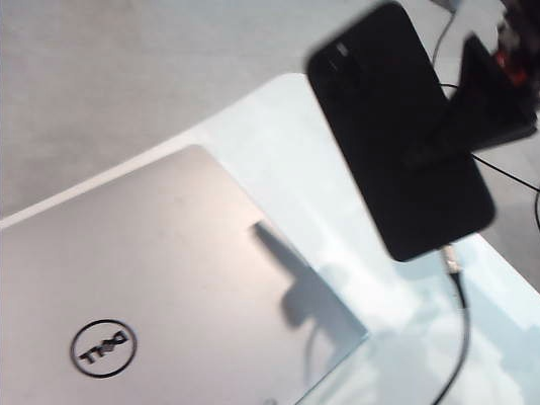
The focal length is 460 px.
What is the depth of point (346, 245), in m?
0.433
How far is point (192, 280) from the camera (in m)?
0.351
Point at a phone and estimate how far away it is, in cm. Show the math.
Location: (372, 76)
Edge pixels: (349, 27), (447, 242)
Span in the image = √((447 - 349)² + (242 - 27)²) = 236 px
True span ≈ 15.9 cm
Depth = focal length · true span / span in the image = 460 · 15.9 / 236 = 31.0 cm
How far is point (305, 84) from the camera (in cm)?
52.7
